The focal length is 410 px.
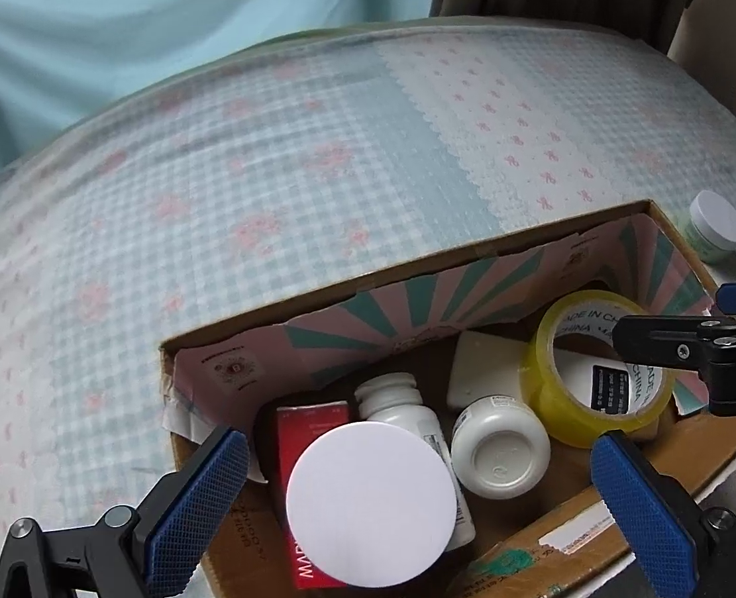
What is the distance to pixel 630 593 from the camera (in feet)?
0.612

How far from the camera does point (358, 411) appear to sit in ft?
0.877

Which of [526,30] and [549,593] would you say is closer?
[549,593]

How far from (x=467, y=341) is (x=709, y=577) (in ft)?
0.804

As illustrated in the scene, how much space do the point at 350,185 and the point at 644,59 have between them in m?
0.696

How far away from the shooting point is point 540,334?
9.29 inches

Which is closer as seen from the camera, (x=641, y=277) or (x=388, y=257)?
(x=641, y=277)

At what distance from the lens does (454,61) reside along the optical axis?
52.8cm

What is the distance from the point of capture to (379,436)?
0.562 feet

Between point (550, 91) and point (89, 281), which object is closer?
point (89, 281)

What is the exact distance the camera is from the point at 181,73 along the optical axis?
21.27 inches

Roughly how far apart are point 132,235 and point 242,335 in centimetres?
26.7

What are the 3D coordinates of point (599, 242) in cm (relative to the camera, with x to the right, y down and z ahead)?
(15.8, -4.1, 24.9)

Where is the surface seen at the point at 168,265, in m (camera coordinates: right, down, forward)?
(-0.191, -0.034, 0.357)

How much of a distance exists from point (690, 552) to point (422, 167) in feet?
1.312

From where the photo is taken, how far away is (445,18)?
599 mm

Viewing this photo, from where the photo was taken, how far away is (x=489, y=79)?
502mm

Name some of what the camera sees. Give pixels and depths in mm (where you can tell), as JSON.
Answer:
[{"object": "yellow tape roll", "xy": [601, 367], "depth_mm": 261}, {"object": "white-lidded jar", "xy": [372, 503]}, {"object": "open cardboard box", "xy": [554, 579], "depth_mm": 130}, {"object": "red carton", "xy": [309, 424], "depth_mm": 231}]
